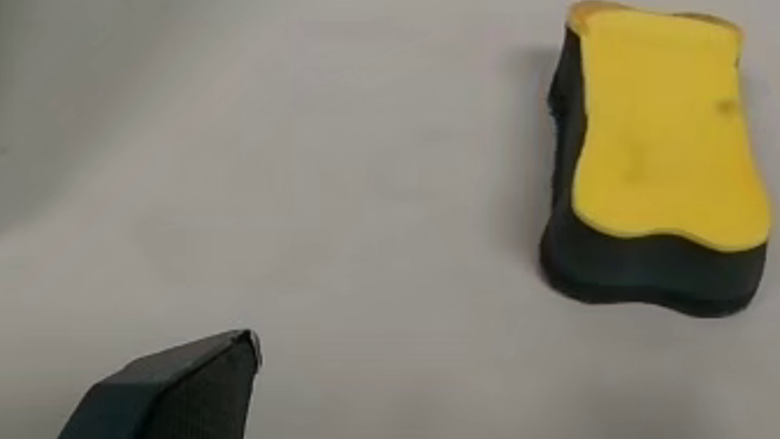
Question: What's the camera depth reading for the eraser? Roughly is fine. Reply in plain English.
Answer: Roughly 17 centimetres.

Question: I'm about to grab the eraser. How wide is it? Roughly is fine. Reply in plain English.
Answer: 4 centimetres, roughly.

